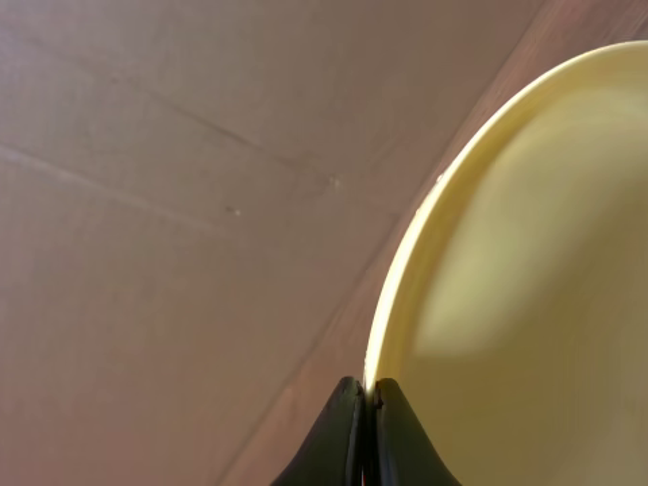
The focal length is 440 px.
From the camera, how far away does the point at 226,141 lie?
22.82 inches

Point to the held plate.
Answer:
[582,243]

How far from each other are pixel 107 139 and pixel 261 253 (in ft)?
0.821

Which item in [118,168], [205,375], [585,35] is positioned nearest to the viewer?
[585,35]

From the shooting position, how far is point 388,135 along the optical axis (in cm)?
61.6

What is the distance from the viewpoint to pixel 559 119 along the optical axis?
0.128 metres

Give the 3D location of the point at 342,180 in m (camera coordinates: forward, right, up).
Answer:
(0.640, 0.028, 0.091)

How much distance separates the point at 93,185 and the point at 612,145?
23.09 inches

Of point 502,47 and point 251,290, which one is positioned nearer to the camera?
point 502,47

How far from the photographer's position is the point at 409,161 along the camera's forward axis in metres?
0.643

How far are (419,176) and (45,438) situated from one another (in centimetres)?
76.8

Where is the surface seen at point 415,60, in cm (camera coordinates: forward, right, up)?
(56.7, 12.0, 24.1)

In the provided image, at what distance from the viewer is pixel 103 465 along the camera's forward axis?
0.859m

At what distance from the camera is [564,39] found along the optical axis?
0.505 metres

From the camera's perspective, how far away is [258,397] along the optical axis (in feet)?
2.775

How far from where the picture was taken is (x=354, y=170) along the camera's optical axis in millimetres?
636

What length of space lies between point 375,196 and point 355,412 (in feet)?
1.972

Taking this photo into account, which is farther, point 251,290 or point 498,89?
point 251,290
